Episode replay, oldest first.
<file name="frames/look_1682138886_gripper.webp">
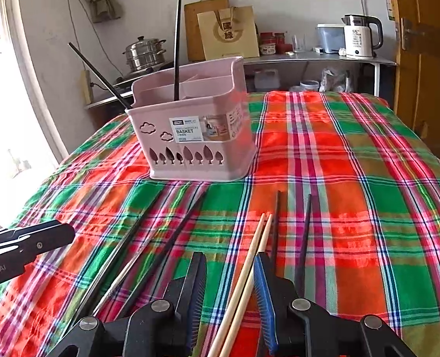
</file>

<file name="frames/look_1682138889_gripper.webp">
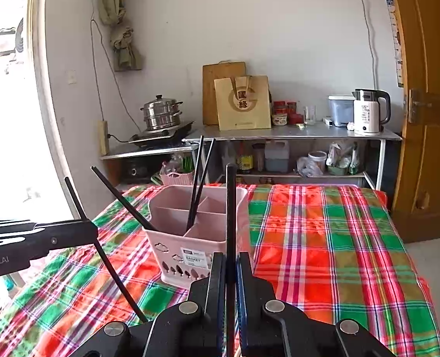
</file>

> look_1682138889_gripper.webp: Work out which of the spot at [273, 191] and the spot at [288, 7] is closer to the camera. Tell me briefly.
The closer one is the spot at [273, 191].
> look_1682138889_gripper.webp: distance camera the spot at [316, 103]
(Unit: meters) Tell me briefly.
1.463 m from the camera.
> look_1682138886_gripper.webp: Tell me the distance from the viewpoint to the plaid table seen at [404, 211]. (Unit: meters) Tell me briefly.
0.194 m.
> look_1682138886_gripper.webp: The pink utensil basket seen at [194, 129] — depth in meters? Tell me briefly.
Its depth is about 0.274 m.
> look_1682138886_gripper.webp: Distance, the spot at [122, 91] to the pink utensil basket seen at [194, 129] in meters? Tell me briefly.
~1.252 m
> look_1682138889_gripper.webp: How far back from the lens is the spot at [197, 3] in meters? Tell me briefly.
Looks like 1.399 m.
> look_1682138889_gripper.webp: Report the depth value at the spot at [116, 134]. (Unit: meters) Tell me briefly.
About 1.634 m.
